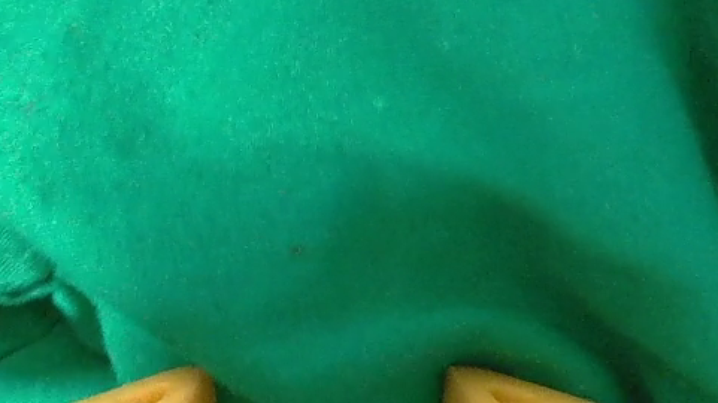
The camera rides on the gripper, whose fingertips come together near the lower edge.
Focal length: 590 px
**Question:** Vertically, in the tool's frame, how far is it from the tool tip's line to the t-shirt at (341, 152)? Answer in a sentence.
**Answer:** I'd say 4.2 cm up.

